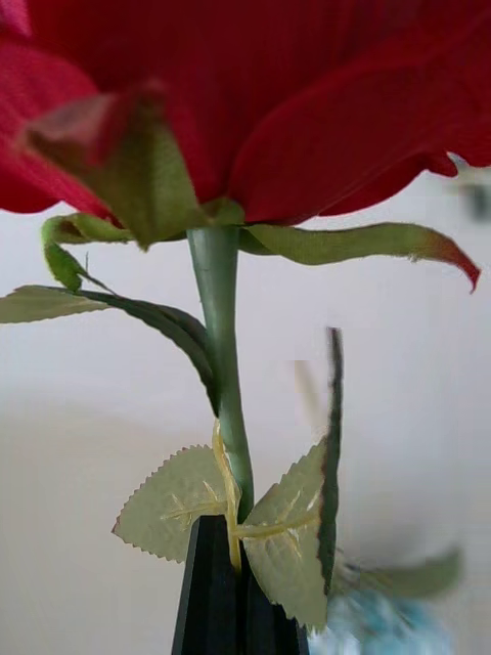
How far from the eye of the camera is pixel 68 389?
0.344 meters

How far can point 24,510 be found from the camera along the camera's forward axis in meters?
0.332

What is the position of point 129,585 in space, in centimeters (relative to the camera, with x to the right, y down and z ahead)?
(-9.9, 22.5, 34.5)

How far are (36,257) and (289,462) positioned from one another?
0.964 feet

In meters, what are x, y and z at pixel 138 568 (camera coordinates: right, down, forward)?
(-0.092, 0.211, 0.348)

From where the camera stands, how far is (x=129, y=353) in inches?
14.00

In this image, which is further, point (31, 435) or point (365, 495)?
point (365, 495)

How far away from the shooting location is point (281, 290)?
388 millimetres

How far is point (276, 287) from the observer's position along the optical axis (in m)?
0.387

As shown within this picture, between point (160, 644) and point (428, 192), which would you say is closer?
point (160, 644)

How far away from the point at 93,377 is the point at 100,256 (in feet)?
0.350

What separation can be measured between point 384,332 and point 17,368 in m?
0.342

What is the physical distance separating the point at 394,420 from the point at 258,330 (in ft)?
0.552

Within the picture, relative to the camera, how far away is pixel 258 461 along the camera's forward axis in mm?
375

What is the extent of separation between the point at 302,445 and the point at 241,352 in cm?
10.7

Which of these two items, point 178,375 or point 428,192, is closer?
point 178,375

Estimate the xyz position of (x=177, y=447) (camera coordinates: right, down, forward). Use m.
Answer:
(-0.059, 0.108, 0.360)

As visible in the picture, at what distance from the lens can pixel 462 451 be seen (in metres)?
0.420

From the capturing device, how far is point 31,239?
1.126ft

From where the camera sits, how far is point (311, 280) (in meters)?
0.395

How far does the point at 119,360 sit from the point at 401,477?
0.300 metres
